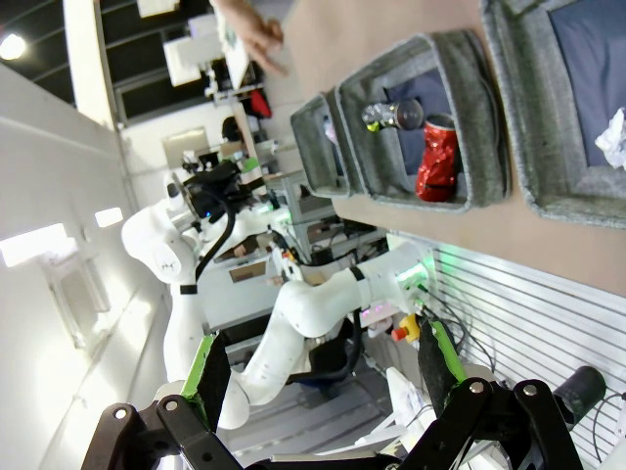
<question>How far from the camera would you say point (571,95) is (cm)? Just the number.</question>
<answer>25.5</answer>
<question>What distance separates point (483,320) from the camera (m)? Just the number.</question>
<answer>0.753</answer>
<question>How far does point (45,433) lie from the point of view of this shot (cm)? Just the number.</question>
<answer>146.2</answer>
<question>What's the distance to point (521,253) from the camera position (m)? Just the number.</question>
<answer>0.411</answer>
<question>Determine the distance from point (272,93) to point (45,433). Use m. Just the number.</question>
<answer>4.649</answer>
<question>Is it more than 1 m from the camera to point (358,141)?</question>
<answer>No</answer>
